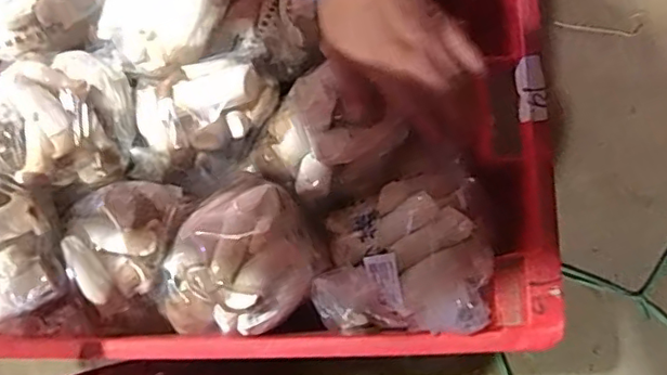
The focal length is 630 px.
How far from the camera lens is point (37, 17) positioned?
58.9 cm

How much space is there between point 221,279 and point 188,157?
0.457 ft

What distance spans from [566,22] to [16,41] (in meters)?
0.73

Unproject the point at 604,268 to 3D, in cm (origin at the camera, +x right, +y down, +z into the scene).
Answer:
(35.8, 10.6, 82.8)

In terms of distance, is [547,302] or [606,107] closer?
[547,302]

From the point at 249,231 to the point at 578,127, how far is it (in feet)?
1.87

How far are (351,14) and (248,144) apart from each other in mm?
190

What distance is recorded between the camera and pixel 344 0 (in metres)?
0.46

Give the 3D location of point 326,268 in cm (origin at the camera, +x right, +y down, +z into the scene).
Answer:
(-0.6, 7.0, 54.8)

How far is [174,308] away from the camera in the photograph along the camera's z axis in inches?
20.98

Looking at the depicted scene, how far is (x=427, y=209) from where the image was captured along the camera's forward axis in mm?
525

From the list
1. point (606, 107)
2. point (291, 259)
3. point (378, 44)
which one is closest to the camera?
point (378, 44)

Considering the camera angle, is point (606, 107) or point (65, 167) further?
point (606, 107)

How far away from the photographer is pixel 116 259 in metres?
0.54

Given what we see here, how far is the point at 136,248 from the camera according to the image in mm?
532

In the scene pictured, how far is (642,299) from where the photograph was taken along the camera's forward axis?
0.80m

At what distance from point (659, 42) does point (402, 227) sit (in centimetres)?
58.7

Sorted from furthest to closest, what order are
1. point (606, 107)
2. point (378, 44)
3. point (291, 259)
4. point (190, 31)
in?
point (606, 107) → point (190, 31) → point (291, 259) → point (378, 44)

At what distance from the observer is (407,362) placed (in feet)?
2.65

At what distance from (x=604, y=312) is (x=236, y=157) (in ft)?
1.69

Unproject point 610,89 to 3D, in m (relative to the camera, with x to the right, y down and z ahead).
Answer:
(0.393, -0.139, 0.892)

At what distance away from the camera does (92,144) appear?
571mm

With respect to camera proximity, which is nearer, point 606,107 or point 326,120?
point 326,120
